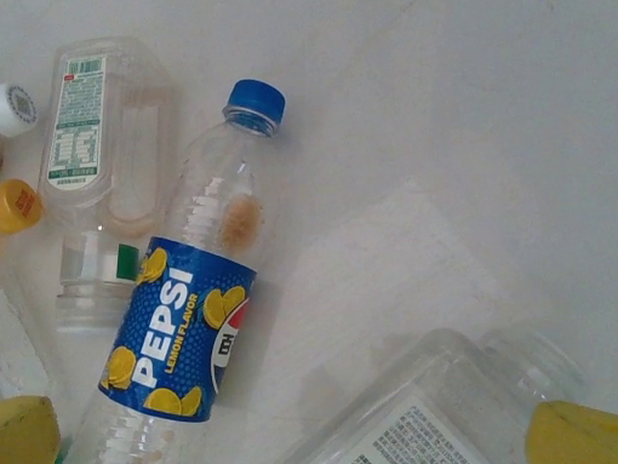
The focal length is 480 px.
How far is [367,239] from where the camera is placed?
262 millimetres

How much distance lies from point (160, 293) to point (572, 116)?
22.9 cm

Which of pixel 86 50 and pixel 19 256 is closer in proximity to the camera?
pixel 86 50

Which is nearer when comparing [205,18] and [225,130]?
[225,130]

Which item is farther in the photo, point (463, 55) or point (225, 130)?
point (463, 55)

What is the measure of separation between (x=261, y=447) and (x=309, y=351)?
0.183 feet

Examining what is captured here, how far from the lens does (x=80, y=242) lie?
247mm

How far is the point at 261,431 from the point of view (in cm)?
24.5

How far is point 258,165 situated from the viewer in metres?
0.241

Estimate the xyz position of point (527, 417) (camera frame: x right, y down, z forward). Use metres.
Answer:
(0.086, 0.073, 0.187)

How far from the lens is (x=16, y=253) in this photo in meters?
0.299

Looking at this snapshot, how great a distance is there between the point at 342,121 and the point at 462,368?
15.6 centimetres

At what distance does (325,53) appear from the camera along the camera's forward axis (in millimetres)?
296

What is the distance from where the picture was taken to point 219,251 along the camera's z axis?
0.227 metres

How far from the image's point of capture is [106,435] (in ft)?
0.666

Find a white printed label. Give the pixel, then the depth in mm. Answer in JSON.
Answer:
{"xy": [408, 458], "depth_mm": 185}

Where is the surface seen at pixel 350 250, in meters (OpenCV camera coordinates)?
(0.023, 0.010, 0.262)

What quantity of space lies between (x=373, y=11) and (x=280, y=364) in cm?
21.7
